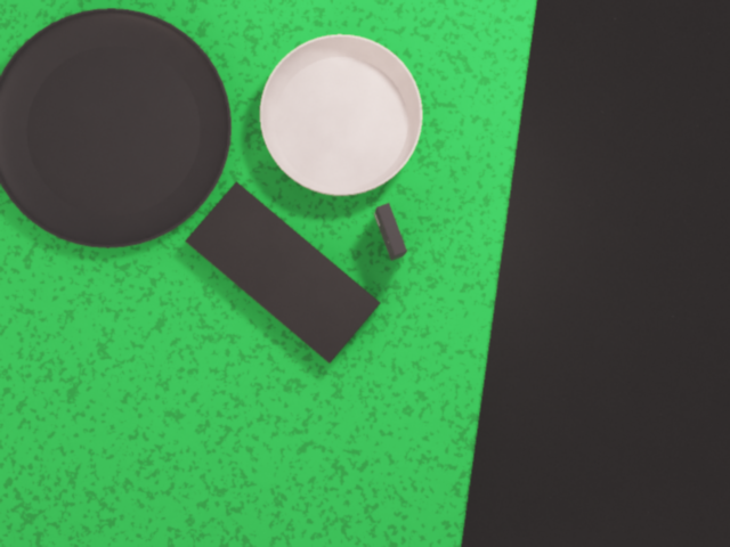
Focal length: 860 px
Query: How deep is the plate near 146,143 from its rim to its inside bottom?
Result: Approximately 1.3 cm.
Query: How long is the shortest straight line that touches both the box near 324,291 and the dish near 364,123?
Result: Approximately 3.3 cm.
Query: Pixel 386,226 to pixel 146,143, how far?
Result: Approximately 22.9 cm.
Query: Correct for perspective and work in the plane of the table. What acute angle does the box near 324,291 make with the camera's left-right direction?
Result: Approximately 40°.
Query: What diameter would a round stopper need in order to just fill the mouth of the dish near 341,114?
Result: Approximately 13.5 cm.
